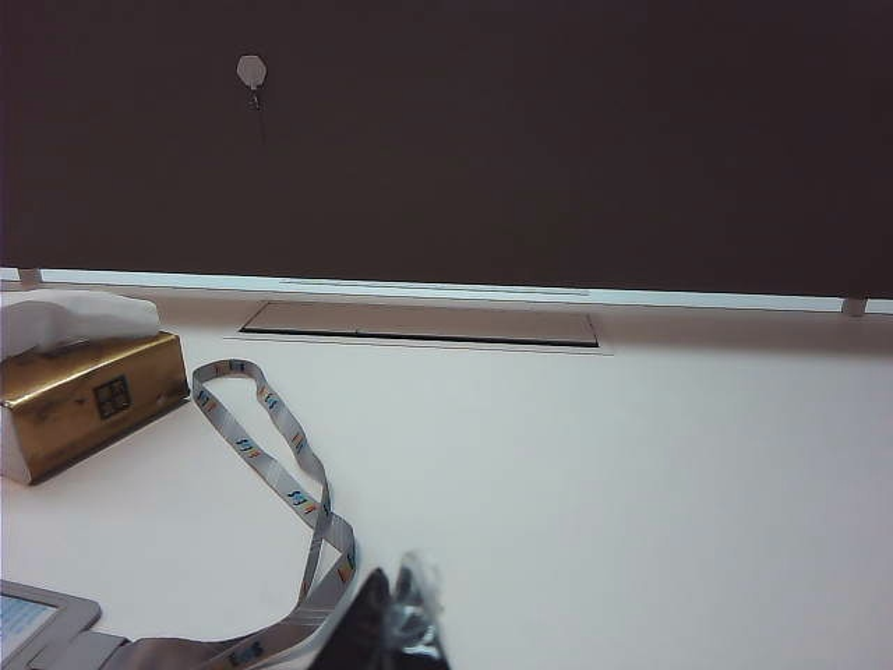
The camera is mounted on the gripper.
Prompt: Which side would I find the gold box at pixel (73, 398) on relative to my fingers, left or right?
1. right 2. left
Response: 2. left

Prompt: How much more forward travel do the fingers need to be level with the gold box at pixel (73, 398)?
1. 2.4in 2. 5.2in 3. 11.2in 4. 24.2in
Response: 3. 11.2in

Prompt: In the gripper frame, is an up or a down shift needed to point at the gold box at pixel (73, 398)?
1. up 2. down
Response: 2. down

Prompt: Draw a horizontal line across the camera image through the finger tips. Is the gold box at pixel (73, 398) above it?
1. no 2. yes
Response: 2. yes

